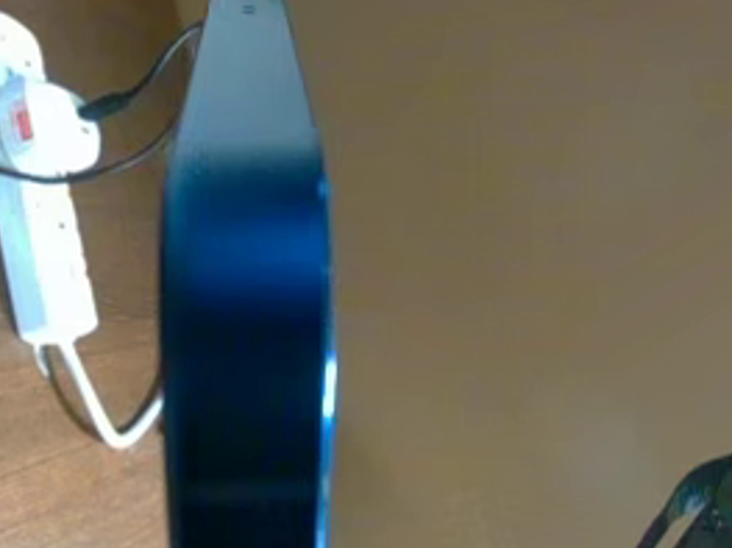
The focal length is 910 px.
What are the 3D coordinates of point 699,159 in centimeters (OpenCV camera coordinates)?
(29.2, -9.8, 85.5)

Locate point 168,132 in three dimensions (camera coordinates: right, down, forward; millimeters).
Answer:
(-181, -128, 820)

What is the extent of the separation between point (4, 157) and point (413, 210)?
0.462 m

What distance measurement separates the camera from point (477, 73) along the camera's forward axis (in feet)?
2.950

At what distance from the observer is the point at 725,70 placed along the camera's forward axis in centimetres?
85.3

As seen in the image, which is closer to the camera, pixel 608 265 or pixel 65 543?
pixel 65 543

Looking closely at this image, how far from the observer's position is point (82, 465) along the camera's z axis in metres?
0.551

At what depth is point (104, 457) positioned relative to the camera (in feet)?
1.899

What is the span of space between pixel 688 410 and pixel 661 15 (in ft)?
1.165

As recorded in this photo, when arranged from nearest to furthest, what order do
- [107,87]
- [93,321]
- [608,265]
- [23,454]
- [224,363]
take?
[224,363] → [23,454] → [93,321] → [107,87] → [608,265]

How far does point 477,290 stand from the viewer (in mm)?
895

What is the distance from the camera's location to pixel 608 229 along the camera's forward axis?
87.0cm

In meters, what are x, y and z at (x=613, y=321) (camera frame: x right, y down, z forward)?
(0.225, 0.046, 0.867)

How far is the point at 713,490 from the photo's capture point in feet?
0.878

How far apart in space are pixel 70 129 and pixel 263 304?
524 mm

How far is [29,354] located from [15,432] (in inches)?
2.11

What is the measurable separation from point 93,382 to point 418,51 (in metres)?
0.489

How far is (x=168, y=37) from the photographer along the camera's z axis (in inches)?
35.29

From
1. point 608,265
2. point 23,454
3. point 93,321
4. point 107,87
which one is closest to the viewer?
point 23,454

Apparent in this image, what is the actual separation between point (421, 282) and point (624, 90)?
0.251 m

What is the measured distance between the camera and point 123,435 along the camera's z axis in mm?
603

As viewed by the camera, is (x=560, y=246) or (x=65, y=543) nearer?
(x=65, y=543)
